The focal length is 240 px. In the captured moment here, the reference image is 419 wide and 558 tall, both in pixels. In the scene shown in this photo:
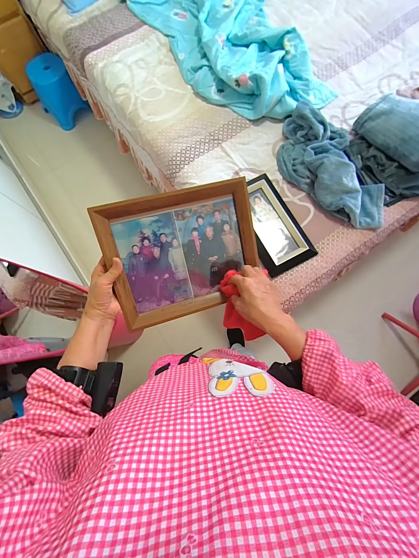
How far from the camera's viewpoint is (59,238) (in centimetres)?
135.4

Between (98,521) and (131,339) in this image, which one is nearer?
(98,521)

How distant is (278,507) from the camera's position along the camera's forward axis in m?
0.15

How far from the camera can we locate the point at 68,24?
1249 mm

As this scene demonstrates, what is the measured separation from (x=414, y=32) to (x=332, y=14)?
1.337 ft

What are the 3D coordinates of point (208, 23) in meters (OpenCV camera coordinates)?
(-0.004, -1.242, 1.174)

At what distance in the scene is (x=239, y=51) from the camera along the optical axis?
3.377ft

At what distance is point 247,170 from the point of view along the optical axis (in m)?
1.02

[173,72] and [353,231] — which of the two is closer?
[353,231]

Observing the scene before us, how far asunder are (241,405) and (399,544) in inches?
5.41

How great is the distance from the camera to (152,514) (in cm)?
16.2

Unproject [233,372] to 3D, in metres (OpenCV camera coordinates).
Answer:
(0.032, 0.123, 0.320)

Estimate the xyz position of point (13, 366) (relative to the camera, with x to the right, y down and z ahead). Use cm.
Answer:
(-81.9, 36.8, 101.1)

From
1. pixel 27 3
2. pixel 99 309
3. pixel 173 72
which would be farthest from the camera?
pixel 27 3

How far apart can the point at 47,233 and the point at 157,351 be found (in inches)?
34.65

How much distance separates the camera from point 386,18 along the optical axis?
1.22m

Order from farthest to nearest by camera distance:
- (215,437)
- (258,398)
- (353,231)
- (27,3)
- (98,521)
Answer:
1. (27,3)
2. (353,231)
3. (258,398)
4. (215,437)
5. (98,521)

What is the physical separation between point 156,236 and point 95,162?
1.59 meters

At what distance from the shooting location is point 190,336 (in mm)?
1417

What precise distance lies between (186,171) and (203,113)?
11.99 inches

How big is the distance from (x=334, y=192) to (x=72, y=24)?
1.58 m

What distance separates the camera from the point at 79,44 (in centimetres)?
122.0

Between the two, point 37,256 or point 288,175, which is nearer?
point 288,175
